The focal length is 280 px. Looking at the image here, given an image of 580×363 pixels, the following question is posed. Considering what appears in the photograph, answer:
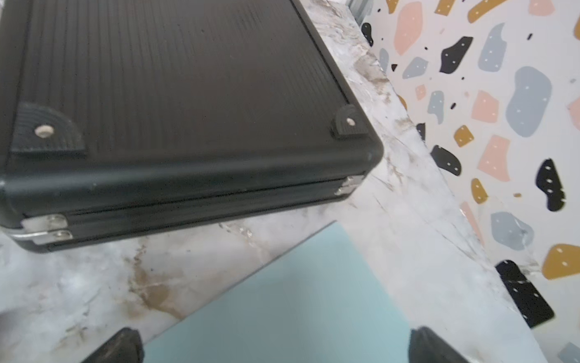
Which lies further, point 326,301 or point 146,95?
point 326,301

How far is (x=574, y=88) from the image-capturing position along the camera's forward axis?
24.3 cm

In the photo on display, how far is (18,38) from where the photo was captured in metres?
0.125

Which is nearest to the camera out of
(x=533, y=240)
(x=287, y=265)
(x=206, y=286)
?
(x=206, y=286)

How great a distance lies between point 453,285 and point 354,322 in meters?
0.097

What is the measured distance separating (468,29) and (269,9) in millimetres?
239

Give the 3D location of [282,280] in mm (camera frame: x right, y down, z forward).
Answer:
(-5, 57, 172)

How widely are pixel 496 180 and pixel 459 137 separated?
59mm

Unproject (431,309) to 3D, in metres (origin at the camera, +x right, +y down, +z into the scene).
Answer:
(0.099, 0.085, 0.200)

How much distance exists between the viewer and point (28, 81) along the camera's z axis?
115 mm

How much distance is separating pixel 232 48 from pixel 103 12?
0.074 m

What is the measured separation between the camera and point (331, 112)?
0.179 m

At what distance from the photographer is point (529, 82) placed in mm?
271

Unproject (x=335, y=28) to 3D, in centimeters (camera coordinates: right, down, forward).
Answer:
(6.2, -19.6, 38.6)

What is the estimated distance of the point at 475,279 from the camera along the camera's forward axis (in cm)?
23.0

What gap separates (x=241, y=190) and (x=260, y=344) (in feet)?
0.257

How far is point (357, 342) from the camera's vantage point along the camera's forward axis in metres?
0.169

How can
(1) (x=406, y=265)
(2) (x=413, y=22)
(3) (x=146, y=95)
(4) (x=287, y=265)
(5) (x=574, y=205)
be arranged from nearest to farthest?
(3) (x=146, y=95) < (4) (x=287, y=265) < (1) (x=406, y=265) < (5) (x=574, y=205) < (2) (x=413, y=22)

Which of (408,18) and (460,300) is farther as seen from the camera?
(408,18)

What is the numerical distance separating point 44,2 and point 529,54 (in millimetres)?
378

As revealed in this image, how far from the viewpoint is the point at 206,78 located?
0.506 ft

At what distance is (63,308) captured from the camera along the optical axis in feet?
0.419

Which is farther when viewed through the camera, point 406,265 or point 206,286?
point 406,265
